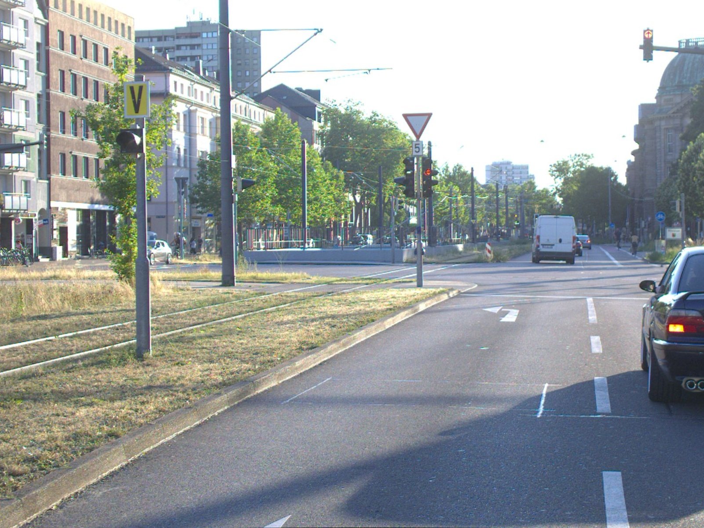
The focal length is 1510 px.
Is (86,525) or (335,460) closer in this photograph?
(86,525)

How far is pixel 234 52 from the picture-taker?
4119 centimetres

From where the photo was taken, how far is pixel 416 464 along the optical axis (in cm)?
992

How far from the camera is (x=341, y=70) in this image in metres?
40.6

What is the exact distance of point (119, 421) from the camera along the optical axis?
36.8 ft

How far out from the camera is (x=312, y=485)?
29.8ft

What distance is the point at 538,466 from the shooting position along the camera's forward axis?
388 inches

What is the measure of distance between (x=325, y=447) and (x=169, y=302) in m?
21.3

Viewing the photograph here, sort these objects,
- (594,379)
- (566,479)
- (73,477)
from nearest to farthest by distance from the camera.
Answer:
1. (73,477)
2. (566,479)
3. (594,379)

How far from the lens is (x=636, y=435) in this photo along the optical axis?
11.4 meters

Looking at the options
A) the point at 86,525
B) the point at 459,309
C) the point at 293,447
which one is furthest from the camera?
the point at 459,309

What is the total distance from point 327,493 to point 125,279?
29981 mm

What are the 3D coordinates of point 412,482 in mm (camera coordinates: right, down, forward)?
(371, 1322, 9185)

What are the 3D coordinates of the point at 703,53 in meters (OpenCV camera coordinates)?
(9.02, -5.38, 38.63)

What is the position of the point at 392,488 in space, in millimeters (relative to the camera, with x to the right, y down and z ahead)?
(242, 1325, 8973)

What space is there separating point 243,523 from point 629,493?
2.45 metres

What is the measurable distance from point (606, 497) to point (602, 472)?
43.3 inches

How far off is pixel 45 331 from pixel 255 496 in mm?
14582

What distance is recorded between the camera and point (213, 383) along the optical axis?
1401 centimetres

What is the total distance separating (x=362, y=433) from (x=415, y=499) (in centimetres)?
260

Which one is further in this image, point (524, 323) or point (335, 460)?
point (524, 323)

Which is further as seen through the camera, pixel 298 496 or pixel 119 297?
pixel 119 297

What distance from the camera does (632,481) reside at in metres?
9.35
